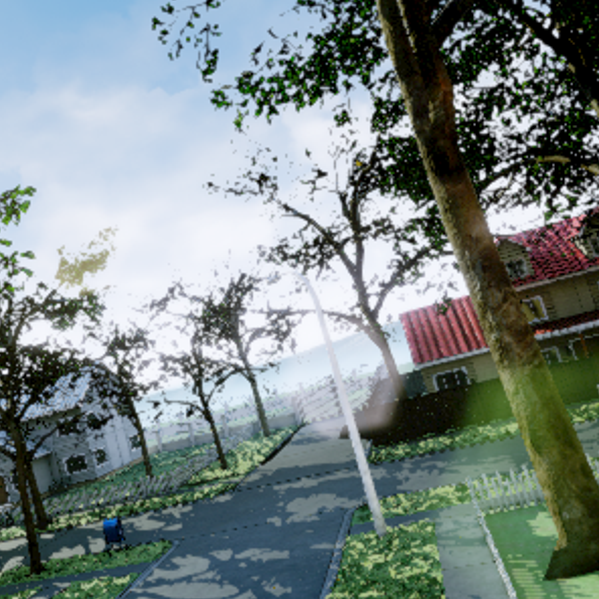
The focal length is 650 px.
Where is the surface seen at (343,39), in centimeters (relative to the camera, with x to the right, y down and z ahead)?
(128, -873, 2243)

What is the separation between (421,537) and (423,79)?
12.3m

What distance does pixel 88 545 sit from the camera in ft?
92.6

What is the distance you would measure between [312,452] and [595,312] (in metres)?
17.8

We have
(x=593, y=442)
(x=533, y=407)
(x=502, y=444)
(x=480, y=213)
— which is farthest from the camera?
(x=502, y=444)

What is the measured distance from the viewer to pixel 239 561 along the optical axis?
67.9 ft

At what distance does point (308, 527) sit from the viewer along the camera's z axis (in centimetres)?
2307

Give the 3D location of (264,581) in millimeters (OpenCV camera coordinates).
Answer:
(-1113, 7994, 18288)

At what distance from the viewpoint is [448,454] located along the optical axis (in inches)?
1191

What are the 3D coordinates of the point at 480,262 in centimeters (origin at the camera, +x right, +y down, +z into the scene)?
(394, -83, 1555)

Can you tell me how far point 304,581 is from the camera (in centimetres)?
1763

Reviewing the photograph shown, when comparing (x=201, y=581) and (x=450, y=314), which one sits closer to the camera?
(x=201, y=581)

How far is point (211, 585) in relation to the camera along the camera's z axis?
1885 cm

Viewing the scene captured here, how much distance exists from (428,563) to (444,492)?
674 centimetres

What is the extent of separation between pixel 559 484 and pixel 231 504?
18.4 m

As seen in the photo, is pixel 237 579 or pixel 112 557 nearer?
pixel 237 579

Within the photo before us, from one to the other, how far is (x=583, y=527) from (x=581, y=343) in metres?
25.6

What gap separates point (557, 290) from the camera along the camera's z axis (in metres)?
40.2

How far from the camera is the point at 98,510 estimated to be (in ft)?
119

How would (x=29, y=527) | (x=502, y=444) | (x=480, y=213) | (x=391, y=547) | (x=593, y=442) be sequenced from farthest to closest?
1. (x=502, y=444)
2. (x=593, y=442)
3. (x=29, y=527)
4. (x=391, y=547)
5. (x=480, y=213)

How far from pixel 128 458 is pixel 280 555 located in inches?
1483

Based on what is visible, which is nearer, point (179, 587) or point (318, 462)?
point (179, 587)

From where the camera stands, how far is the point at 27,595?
71.4ft
